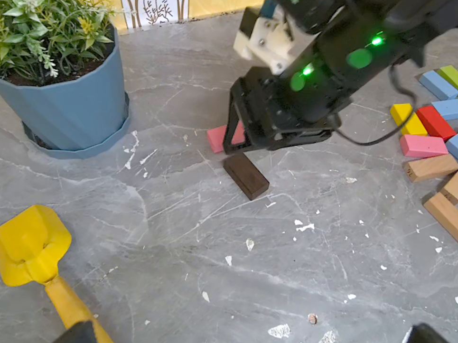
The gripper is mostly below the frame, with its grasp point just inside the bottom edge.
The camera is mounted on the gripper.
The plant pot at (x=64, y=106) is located 31 cm from the end effector's fingertips.
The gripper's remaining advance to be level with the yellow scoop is 18 cm.
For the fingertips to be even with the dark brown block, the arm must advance 28 cm.
